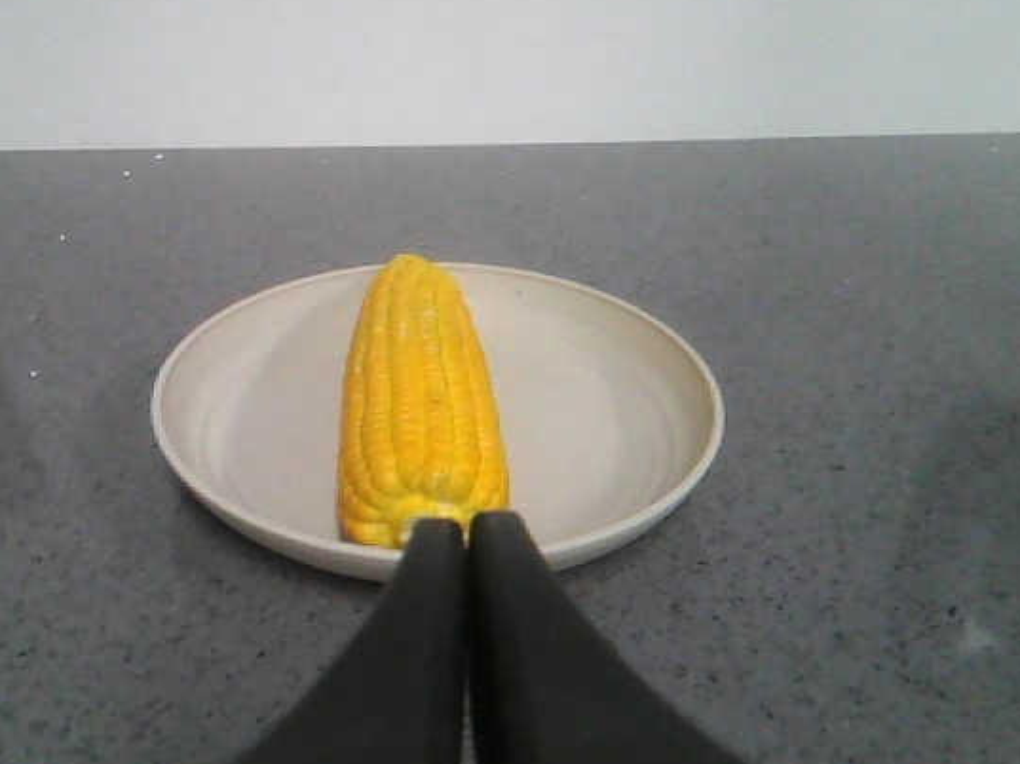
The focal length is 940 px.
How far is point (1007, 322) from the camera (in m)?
0.45
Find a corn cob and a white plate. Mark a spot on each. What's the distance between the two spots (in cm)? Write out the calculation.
Corn cob: pixel (422, 449), depth ≈ 25.7 cm
White plate: pixel (612, 415), depth ≈ 35.2 cm
Offset across the image ≈ 6.7 cm
Depth offset = 35.2 - 25.7 = 9.5 cm
Distance = √(offset across the image² + depth offset²) = √(6.7² + 9.5²) = 11.6 cm
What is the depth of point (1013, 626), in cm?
27.3
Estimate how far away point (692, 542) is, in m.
0.30
